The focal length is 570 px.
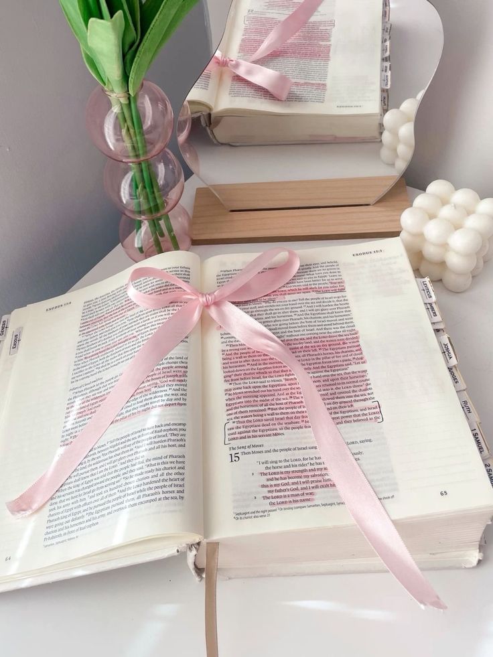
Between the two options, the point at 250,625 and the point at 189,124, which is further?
the point at 189,124

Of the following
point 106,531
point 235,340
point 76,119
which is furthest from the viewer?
point 76,119

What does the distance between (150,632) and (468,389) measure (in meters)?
0.36

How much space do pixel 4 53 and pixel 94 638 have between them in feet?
1.84

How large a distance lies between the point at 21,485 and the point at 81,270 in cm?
37

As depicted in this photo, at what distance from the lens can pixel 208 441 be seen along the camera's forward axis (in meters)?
0.49

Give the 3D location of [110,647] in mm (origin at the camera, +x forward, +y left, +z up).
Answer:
(435, 104, -244)

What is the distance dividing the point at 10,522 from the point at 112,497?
92mm

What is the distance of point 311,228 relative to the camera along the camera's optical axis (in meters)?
0.74

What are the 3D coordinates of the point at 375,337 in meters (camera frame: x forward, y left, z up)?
(0.55, -0.12, -0.01)

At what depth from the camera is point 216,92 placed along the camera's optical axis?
27.7 inches

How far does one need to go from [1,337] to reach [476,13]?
634mm

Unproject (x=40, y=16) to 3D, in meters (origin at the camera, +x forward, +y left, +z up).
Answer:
(0.62, 0.22, 0.34)

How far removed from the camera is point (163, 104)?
0.60 metres

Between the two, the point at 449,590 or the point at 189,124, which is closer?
the point at 449,590

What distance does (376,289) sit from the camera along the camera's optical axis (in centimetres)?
59

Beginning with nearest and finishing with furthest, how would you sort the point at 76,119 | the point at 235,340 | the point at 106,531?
1. the point at 106,531
2. the point at 235,340
3. the point at 76,119

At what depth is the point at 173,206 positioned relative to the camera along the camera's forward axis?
2.22 ft

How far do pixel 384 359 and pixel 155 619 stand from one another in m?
0.30

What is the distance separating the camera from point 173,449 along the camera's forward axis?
46 centimetres

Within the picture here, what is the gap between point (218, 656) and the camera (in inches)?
16.3

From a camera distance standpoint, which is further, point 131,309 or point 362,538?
point 131,309

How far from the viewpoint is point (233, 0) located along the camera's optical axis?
634mm
